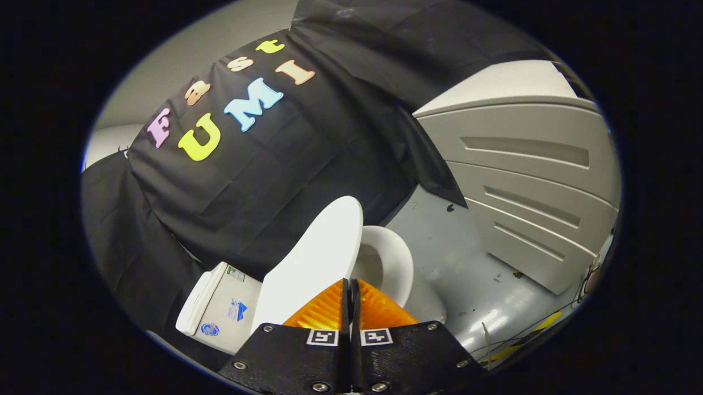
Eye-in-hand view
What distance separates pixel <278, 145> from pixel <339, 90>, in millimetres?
585
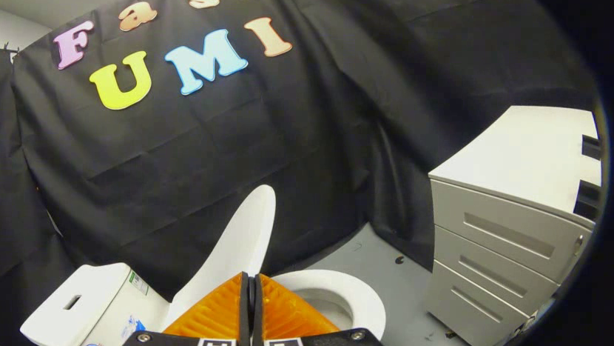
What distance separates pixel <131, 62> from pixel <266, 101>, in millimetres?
789
